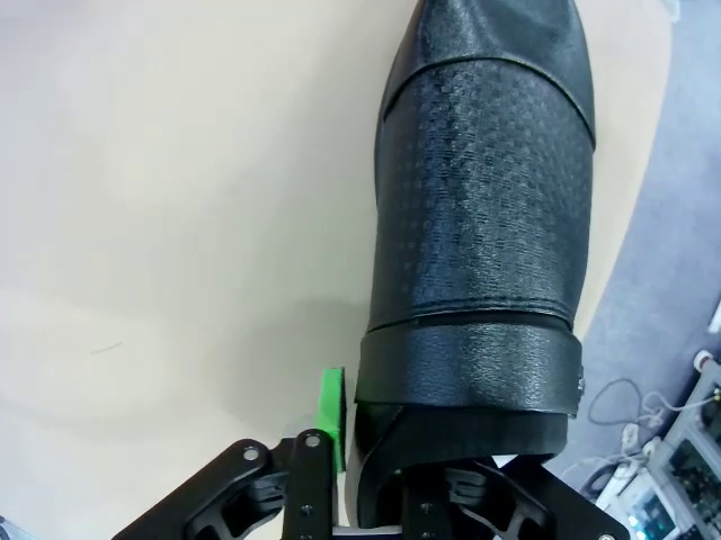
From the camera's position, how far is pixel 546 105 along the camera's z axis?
4.41 inches

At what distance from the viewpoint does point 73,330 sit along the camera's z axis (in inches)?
7.47

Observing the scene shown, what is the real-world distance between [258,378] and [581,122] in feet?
0.609

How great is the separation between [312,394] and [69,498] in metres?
0.279

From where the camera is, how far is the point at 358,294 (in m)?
0.184

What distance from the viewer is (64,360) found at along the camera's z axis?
198 mm

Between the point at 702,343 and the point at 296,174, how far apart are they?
6.209 feet

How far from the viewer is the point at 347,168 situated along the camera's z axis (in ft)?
0.530

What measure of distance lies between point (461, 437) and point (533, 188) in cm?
7.1

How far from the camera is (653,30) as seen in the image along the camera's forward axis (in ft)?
0.437

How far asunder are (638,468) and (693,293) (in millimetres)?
960

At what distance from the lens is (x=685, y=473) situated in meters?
1.249

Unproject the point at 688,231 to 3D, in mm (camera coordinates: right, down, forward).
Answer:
(1149, -164, 1097)

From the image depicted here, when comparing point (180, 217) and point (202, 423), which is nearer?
point (180, 217)

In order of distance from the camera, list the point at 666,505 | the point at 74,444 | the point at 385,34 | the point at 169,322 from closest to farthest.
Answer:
the point at 385,34, the point at 169,322, the point at 74,444, the point at 666,505

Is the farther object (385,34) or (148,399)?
(148,399)

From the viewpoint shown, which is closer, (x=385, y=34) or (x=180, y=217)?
(x=385, y=34)

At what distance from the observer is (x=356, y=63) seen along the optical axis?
0.144 m

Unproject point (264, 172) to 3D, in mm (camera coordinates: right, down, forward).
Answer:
(-40, -43, 161)

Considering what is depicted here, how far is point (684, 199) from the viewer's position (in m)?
1.054

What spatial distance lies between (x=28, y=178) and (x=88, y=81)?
0.062m

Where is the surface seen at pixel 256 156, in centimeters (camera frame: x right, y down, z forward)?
(-4.2, -4.9, 15.8)

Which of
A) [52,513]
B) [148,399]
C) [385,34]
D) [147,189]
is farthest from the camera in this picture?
[52,513]
